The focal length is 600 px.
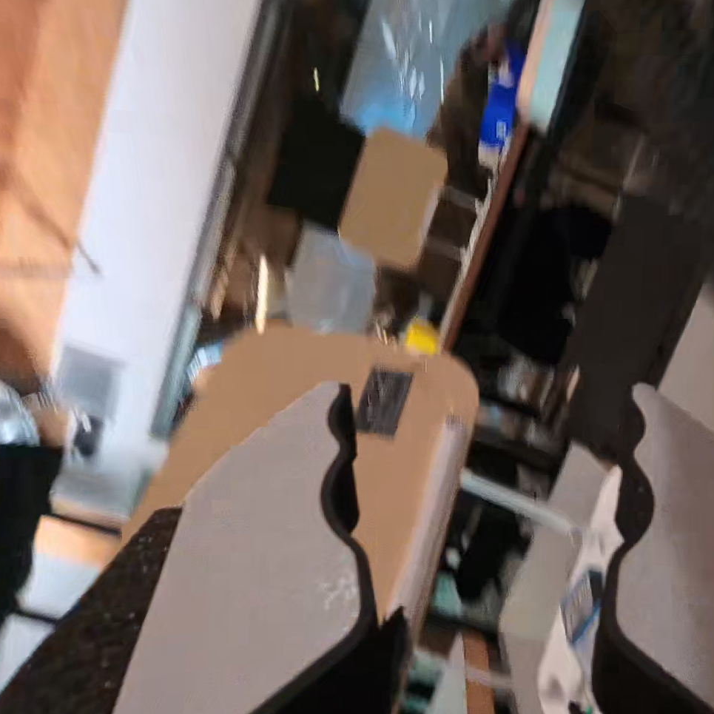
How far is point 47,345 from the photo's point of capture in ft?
13.868

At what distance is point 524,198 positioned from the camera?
5.592 ft

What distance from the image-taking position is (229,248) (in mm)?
4385

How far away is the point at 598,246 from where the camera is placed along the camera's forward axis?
1.851 metres

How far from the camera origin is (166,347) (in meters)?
4.219
